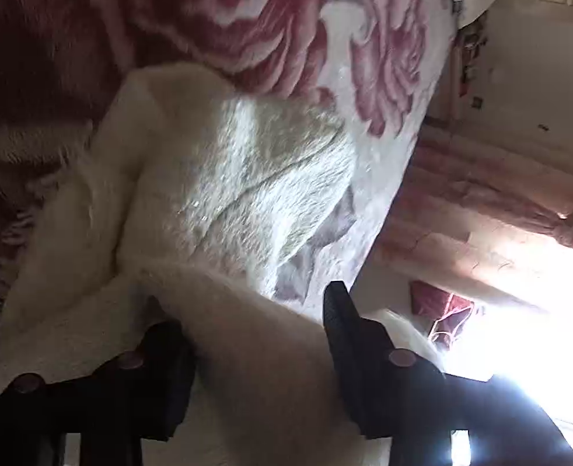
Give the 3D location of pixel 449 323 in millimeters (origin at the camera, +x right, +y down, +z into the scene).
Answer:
(738, 425, 1467)

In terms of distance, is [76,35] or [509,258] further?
[509,258]

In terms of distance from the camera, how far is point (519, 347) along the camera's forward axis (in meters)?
1.348

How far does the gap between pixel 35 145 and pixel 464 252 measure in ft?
4.920

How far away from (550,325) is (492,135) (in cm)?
96.0

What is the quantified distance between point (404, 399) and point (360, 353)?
0.020 metres

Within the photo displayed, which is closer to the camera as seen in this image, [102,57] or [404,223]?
[102,57]

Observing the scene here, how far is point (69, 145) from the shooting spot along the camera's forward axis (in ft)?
0.501

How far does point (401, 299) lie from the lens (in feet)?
4.849

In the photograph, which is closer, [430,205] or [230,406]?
[230,406]

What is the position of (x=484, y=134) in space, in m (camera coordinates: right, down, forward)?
(1.012, -0.464, 1.551)

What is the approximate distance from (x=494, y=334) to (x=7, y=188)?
181.1cm

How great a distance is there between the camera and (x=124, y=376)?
74 mm

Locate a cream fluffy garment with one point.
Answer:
(213,173)

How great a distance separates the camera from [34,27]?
0.355ft

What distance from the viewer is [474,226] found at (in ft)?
4.538

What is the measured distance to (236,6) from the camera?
0.701 feet

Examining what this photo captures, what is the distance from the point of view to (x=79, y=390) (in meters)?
0.067
